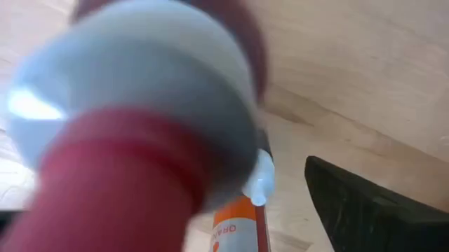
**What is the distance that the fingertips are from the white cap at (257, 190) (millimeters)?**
19 millimeters

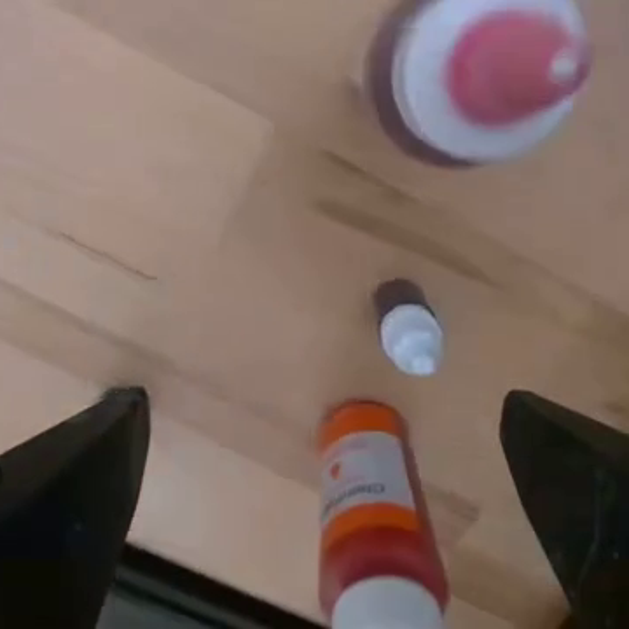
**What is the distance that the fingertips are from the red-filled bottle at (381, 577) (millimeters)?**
60 millimeters

